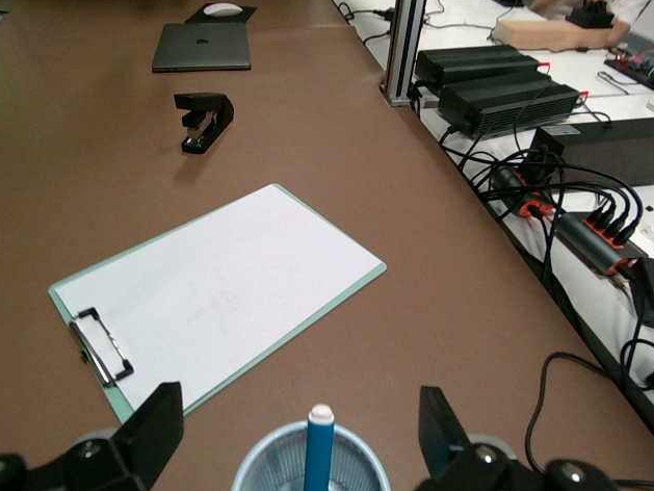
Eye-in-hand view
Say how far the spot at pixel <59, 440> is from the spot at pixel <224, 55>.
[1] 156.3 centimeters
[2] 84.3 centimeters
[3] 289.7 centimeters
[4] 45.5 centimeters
[2]

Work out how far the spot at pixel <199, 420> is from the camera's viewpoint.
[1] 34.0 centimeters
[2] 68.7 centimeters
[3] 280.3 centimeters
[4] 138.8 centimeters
[1]

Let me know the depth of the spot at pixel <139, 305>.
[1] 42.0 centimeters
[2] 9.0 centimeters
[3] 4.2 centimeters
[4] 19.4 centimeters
[1]

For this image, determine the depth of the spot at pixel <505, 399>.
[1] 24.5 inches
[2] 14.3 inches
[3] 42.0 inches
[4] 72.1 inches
[2]

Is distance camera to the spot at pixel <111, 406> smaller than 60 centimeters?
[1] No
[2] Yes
[2]

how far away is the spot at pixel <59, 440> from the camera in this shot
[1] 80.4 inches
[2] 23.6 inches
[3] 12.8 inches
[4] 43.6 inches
[3]

